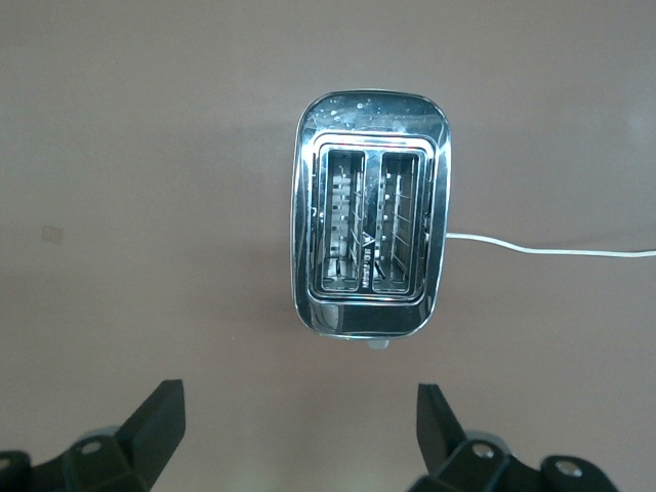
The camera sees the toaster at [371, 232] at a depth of 0.40 m.
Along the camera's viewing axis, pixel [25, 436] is 0.63 m out.
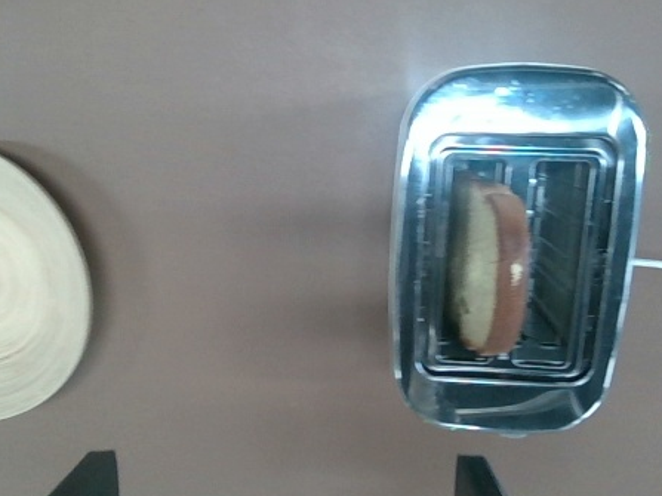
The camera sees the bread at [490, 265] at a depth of 0.34 m.
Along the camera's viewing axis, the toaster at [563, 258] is 0.41 m out.
